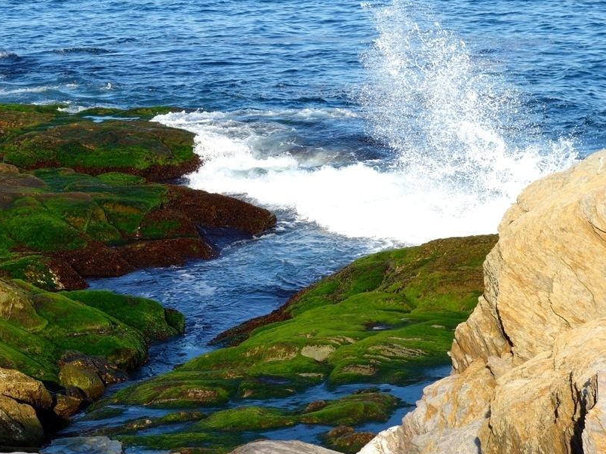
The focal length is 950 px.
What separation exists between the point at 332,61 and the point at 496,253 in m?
40.2

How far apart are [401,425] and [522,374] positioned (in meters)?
3.13

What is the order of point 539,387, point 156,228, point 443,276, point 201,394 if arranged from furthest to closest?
1. point 156,228
2. point 443,276
3. point 201,394
4. point 539,387

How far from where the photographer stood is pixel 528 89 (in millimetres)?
43022

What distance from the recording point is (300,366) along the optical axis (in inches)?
713

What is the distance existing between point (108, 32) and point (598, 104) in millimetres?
31867

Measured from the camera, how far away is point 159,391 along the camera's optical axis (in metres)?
17.2

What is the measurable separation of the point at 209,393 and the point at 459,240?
8598mm

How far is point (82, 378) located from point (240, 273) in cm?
825

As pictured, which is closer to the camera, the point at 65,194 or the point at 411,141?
the point at 65,194

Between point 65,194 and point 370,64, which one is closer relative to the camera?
point 65,194

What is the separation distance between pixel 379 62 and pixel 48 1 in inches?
1219

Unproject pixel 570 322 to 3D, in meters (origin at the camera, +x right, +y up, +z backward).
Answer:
(2.97, -1.06, -10.49)

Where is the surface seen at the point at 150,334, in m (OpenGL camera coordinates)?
(-3.49, -2.46, -21.66)

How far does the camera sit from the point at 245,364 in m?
18.6

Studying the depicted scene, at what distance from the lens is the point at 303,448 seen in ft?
43.0

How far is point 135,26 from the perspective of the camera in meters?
60.4

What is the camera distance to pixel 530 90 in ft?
141

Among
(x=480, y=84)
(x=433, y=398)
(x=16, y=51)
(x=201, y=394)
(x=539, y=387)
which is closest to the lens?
(x=539, y=387)

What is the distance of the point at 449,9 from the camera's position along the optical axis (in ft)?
190

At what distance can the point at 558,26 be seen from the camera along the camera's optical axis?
53.6 m

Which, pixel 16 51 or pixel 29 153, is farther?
pixel 16 51

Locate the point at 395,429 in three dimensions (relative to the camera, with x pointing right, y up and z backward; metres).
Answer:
(1.16, -2.52, -11.74)
